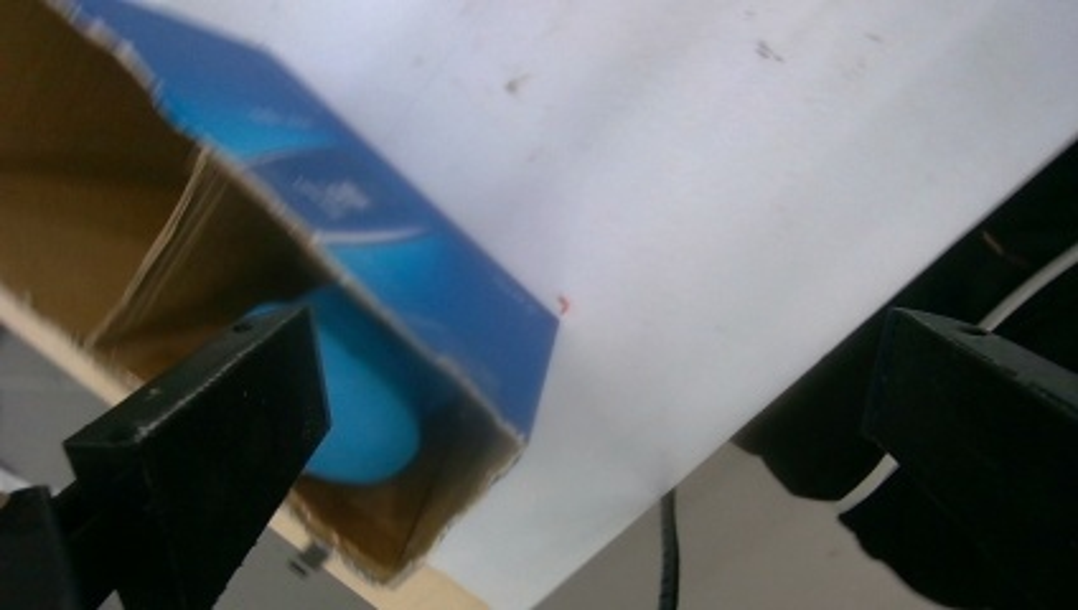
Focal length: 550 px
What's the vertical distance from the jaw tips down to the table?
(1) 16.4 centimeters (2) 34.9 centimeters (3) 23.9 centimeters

3

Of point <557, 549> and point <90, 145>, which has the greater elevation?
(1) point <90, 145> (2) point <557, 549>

1

